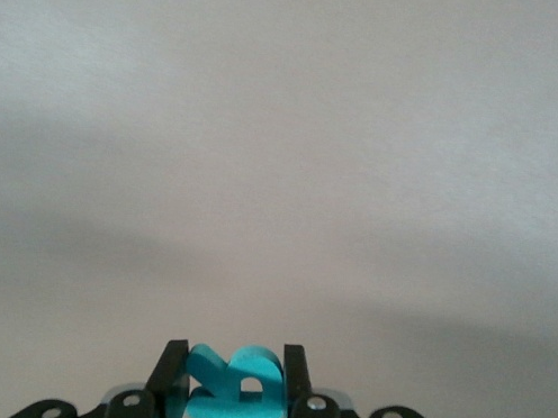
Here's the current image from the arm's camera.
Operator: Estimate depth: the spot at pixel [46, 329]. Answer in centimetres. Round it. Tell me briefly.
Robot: The depth of the spot at pixel [46, 329] is 35 cm.
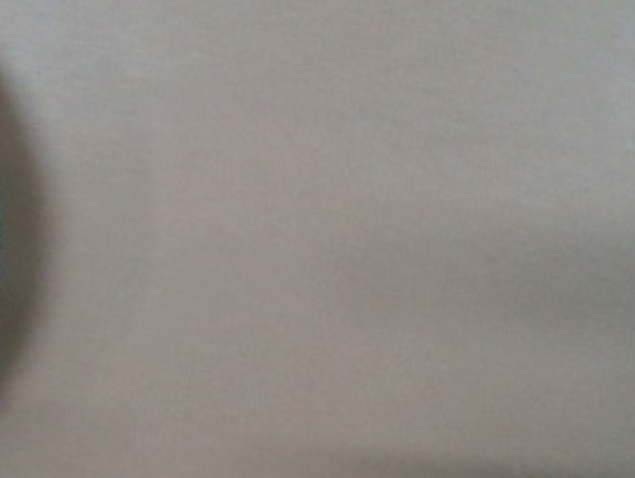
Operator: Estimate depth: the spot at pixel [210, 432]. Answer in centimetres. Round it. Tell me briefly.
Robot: The depth of the spot at pixel [210, 432] is 31 cm.
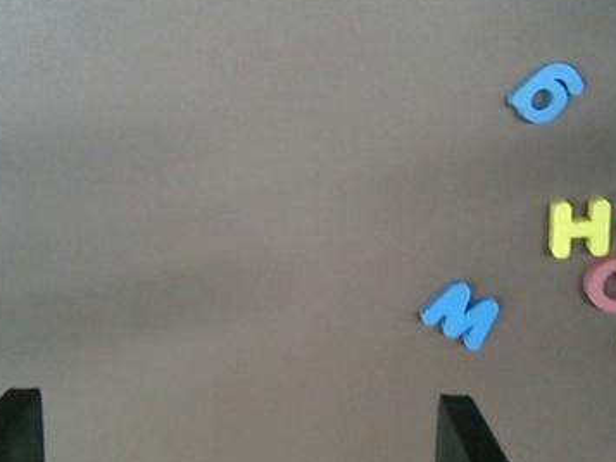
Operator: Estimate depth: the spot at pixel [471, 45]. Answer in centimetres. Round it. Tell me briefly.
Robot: The depth of the spot at pixel [471, 45] is 34 cm.
